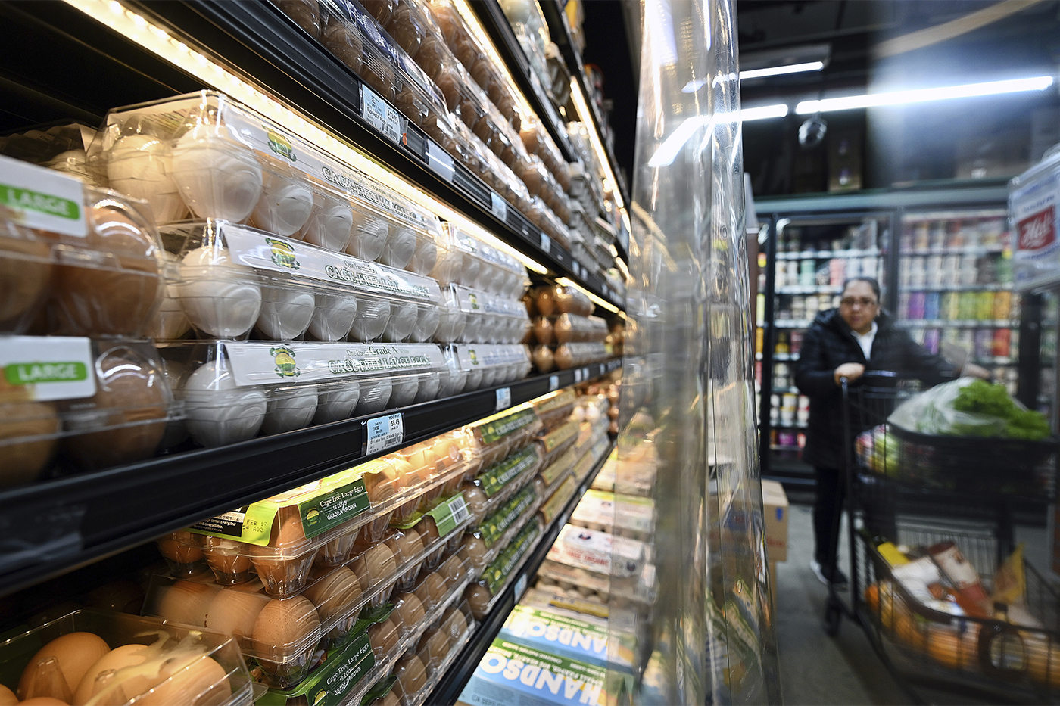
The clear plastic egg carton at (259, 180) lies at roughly 373 millimetres from the camera.
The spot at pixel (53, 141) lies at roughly 377 millimetres from the camera.
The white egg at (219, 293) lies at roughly 339 millimetres from the camera.
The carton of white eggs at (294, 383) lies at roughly 379 millimetres from the camera.
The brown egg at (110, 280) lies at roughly 278 millimetres from the camera.
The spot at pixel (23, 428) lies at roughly 239 millimetres from the camera.
